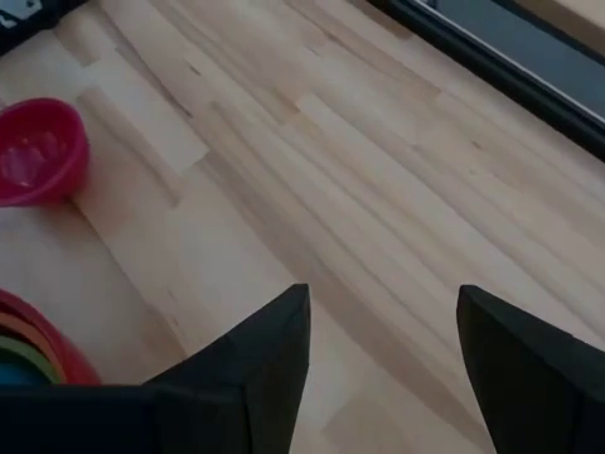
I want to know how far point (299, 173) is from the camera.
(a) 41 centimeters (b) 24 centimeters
(a)
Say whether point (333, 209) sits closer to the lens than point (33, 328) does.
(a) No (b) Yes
(a)
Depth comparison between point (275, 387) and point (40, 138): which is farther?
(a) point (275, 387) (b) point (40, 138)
(b)
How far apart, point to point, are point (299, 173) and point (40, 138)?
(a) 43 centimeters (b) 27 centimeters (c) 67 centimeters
(b)
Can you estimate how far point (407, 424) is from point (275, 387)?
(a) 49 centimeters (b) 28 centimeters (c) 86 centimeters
(b)
